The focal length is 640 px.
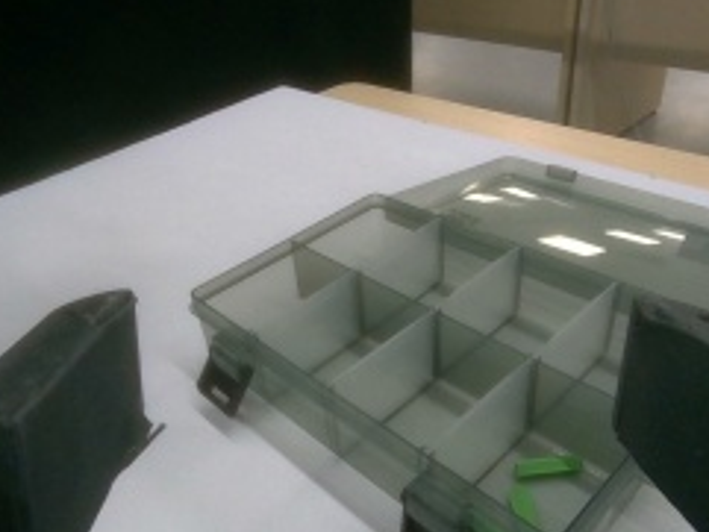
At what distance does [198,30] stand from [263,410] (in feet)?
2.513

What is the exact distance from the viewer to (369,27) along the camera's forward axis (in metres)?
1.167

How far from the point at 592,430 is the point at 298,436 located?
117 millimetres

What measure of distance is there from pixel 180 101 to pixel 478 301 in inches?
29.60

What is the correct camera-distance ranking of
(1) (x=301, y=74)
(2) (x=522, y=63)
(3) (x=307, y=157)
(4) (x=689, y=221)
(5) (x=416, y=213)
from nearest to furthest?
(5) (x=416, y=213) < (4) (x=689, y=221) < (3) (x=307, y=157) < (1) (x=301, y=74) < (2) (x=522, y=63)

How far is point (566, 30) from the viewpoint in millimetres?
1597

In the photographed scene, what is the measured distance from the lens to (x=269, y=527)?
0.236m

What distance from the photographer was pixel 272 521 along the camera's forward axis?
238mm

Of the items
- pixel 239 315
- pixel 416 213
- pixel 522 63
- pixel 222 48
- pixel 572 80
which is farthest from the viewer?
pixel 522 63

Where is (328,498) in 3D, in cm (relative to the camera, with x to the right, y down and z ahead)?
(-1.0, 9.0, 24.5)

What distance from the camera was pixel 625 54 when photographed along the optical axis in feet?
4.856

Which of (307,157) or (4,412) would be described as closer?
(4,412)

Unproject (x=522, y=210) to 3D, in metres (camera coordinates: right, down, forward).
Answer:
(0.105, -0.035, 0.410)

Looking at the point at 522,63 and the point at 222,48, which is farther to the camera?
the point at 522,63

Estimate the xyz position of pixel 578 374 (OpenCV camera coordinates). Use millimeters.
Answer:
(96, 47, 281)

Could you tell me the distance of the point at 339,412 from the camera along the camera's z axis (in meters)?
0.235

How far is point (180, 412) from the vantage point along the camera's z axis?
290 mm

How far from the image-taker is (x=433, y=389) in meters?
0.288

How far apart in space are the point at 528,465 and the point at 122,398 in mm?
197

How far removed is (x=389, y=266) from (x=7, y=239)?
0.970 ft

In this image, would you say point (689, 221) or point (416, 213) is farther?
point (689, 221)

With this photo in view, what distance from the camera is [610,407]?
22.7 cm

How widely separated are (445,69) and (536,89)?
16.60 inches
